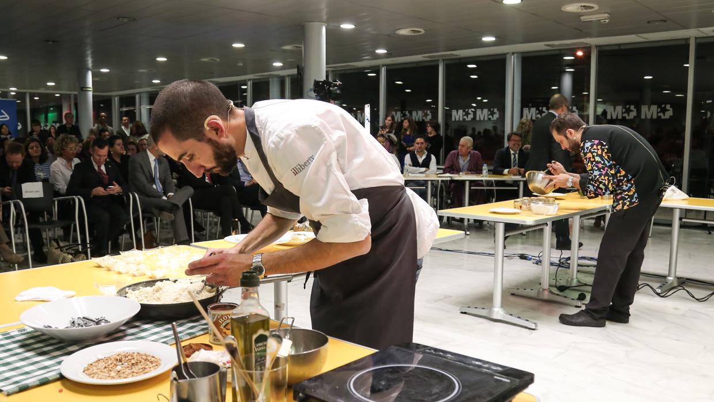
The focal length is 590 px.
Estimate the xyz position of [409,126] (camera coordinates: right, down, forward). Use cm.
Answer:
(85, -121, 956)

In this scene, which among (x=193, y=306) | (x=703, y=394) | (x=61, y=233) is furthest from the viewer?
(x=61, y=233)

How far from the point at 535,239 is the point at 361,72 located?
625 centimetres

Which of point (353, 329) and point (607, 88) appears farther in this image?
point (607, 88)

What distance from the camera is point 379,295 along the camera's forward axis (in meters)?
1.57

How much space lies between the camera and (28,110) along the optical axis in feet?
58.1

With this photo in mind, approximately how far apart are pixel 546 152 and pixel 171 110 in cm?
562

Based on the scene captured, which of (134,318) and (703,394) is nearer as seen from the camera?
(134,318)

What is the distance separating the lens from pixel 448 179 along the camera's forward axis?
782 centimetres

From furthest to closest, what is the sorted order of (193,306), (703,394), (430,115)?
(430,115) > (703,394) > (193,306)

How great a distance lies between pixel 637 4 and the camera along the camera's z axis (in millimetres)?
6516

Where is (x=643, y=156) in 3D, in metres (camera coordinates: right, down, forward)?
(1.74, -0.27, 3.59)

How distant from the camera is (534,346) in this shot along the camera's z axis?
348 cm

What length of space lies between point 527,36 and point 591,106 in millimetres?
1680

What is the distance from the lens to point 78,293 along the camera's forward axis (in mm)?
1683

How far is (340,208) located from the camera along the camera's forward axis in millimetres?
1241

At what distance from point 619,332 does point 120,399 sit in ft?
11.4

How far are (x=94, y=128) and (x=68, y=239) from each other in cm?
289

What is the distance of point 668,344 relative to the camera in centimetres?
355

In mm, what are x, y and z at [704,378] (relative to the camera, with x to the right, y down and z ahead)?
(1782, 908, 3027)

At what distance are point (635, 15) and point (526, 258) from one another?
3.41 metres

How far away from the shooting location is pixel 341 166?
1.41m

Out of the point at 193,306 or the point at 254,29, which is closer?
the point at 193,306
